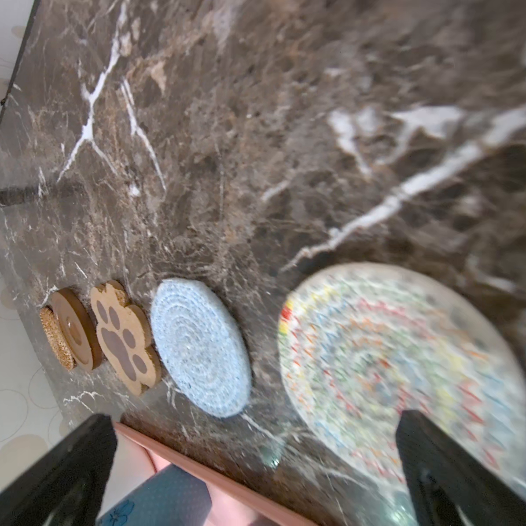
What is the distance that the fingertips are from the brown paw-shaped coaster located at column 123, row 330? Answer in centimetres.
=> Around 23.8 centimetres, I'd say.
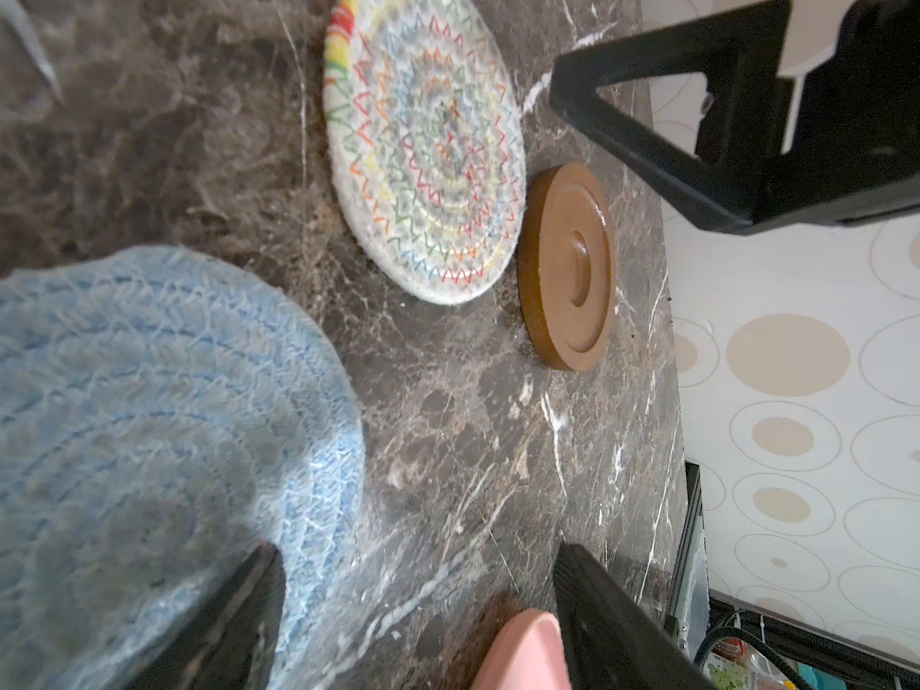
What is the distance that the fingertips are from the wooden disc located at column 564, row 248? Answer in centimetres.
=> Around 17.4 centimetres, I'd say.
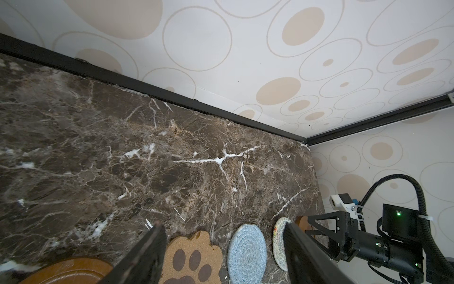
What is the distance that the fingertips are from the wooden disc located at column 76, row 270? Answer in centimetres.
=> Around 17.5 centimetres, I'd say.
